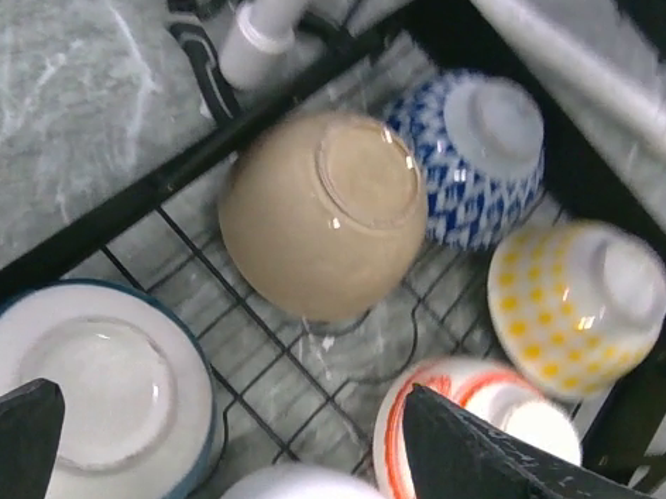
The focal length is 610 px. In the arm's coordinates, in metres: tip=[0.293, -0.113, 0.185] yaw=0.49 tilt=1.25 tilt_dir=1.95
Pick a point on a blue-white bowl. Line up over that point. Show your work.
Blue-white bowl: at (466, 120)
Going straight down, the gripper lands at: (163, 442)
Error right in the picture ~ 0.166 m
Error up in the picture ~ 0.195 m
Picture right, in the arm's axes = (cos(yaw), sin(yaw)) = (cos(0.49), sin(0.49)) = (0.882, 0.471)
Picture up, in the arm's axes = (-sin(yaw), cos(yaw)) = (-0.471, 0.882)
Move = error right * picture right + error up * picture up = 0.166 * (0.882, 0.471) + 0.195 * (-0.471, 0.882) = (0.055, 0.250) m
Goal = tip + move = (0.293, -0.113) + (0.055, 0.250) = (0.348, 0.137) m
Length of the move = sqrt(0.055**2 + 0.250**2) = 0.256 m
Lined up to begin with (within 0.02 m)? 0.256 >= 0.02, so no
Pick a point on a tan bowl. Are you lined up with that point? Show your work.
Tan bowl: at (325, 195)
Going straight down, the gripper lands at: (163, 442)
Error right in the picture ~ 0.069 m
Error up in the picture ~ 0.119 m
Picture right, in the arm's axes = (cos(yaw), sin(yaw)) = (cos(0.49), sin(0.49)) = (0.882, 0.471)
Picture up, in the arm's axes = (-sin(yaw), cos(yaw)) = (-0.471, 0.882)
Move = error right * picture right + error up * picture up = 0.069 * (0.882, 0.471) + 0.119 * (-0.471, 0.882) = (0.005, 0.137) m
Goal = tip + move = (0.293, -0.113) + (0.005, 0.137) = (0.298, 0.024) m
Length of the move = sqrt(0.005**2 + 0.137**2) = 0.137 m
Lined up (within 0.02 m)? 0.137 >= 0.02, so no
